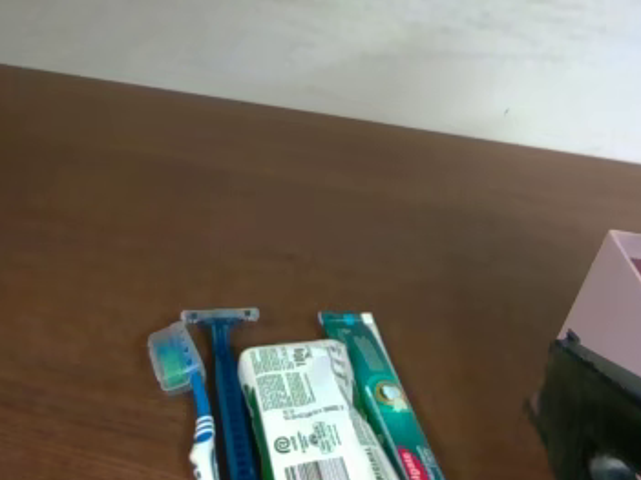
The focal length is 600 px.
(1) Could you tell me the side and height adjustment to line the gripper up with the green toothpaste box located at (384, 404)? (in centimetres)
Solution: 6 centimetres right, 16 centimetres down
(2) What is the forward (approach-axis) distance from the jaw tips to the toothbrush located at (176, 362)? (in centimetres)
Solution: 16 centimetres
(3) Give me the side offset to the toothbrush located at (176, 362), measured from the fingertips. (in centimetres)
Solution: 4 centimetres left
(4) how far is the hand from the blue razor located at (216, 320) at the finger tips
(in centimetres)
Solution: 26 centimetres
